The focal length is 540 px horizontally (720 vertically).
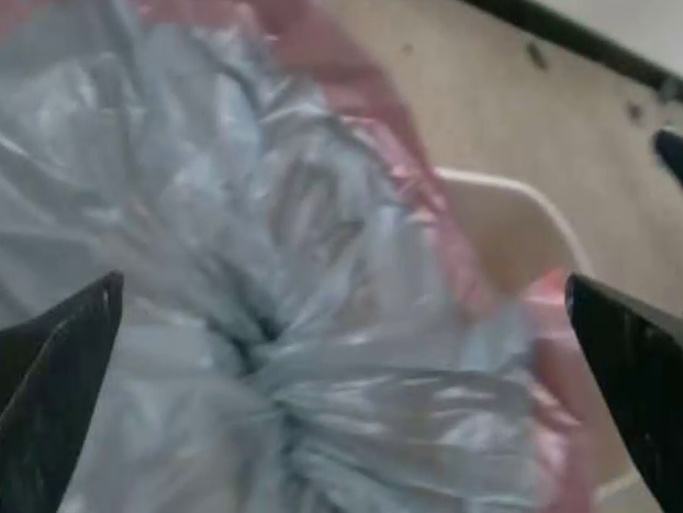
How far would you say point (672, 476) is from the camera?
0.305 ft

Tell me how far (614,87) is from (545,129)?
1.424ft

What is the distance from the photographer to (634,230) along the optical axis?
116.1 centimetres

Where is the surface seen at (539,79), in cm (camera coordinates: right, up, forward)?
(40.9, 27.7, 118.0)

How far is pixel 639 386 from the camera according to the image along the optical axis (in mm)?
101

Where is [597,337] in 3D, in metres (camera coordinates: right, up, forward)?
(0.051, -0.012, 0.114)

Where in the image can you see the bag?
(205,266)

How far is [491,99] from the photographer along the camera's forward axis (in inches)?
40.45

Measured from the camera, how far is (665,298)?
1.12 metres

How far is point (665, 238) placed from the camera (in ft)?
4.05

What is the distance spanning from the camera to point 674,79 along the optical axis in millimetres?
1556

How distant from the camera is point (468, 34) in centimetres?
107.3

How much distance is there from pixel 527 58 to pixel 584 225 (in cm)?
30.9

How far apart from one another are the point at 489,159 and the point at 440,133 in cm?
10.7
